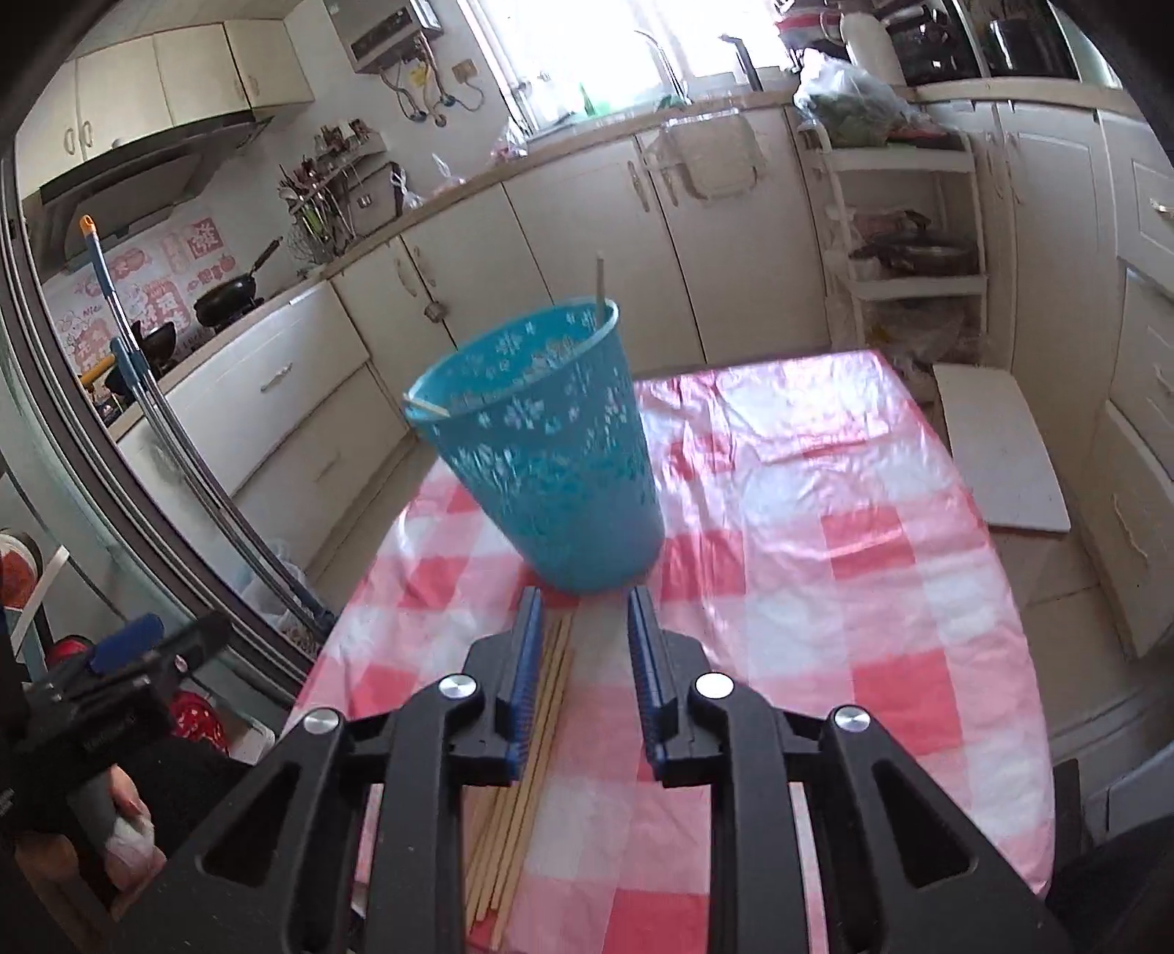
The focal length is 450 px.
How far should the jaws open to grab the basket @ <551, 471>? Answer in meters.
0.109 meters
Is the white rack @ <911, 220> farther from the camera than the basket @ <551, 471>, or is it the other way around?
The white rack
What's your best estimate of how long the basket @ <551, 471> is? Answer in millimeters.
187 millimeters
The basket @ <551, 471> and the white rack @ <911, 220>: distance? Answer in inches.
41.0 inches
